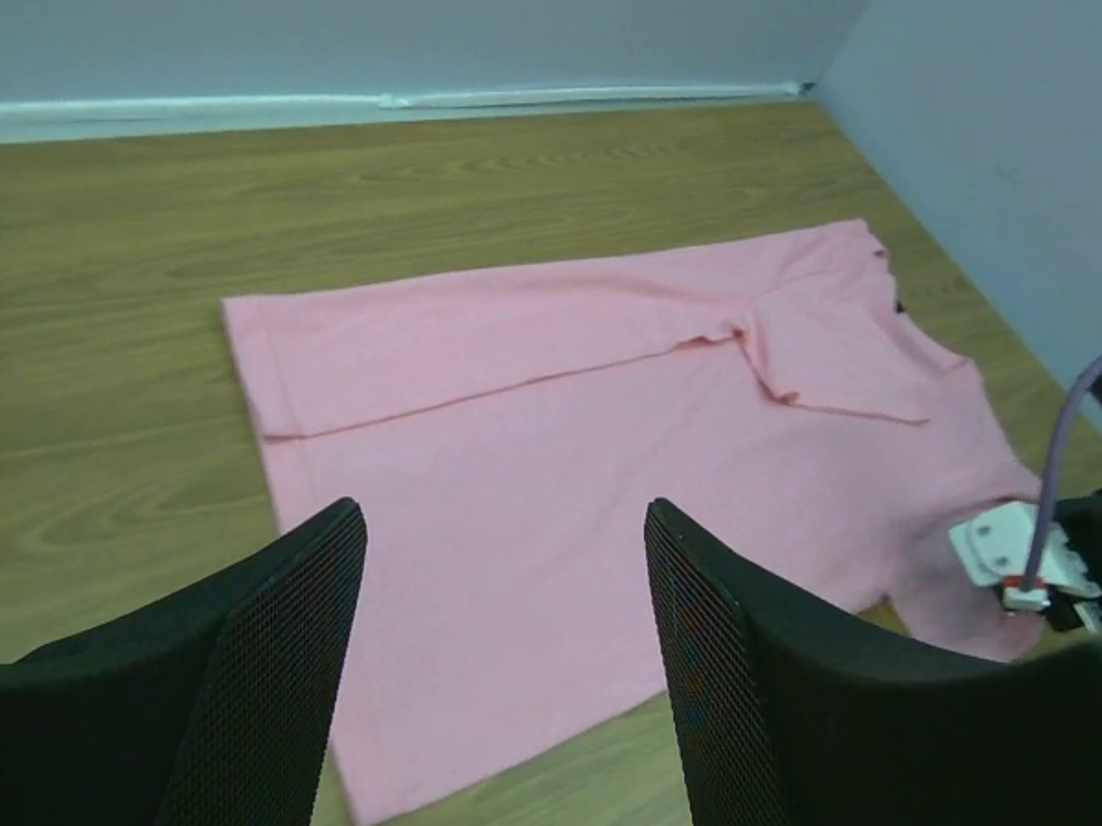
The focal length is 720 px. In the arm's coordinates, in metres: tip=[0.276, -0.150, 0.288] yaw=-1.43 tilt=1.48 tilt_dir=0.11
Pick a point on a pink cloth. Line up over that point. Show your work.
Pink cloth: pixel (503, 414)
Spot straight below the gripper: (383, 745)
Error right in the picture ~ 0.060 m
Error up in the picture ~ 0.216 m
Picture right, in the arm's axes = (cos(yaw), sin(yaw)) = (cos(-1.43), sin(-1.43)) = (0.140, -0.990)
Picture up, in the arm's axes = (-sin(yaw), cos(yaw)) = (0.990, 0.140)
Move = error right * picture right + error up * picture up = 0.060 * (0.140, -0.990) + 0.216 * (0.990, 0.140) = (0.222, -0.029) m
New position = tip + move = (0.276, -0.150) + (0.222, -0.029) = (0.498, -0.179) m
Distance to move = sqrt(0.222**2 + (-0.029)**2) = 0.224 m
Lined up before the move (within 0.02 m)? 0.224 >= 0.02, so no
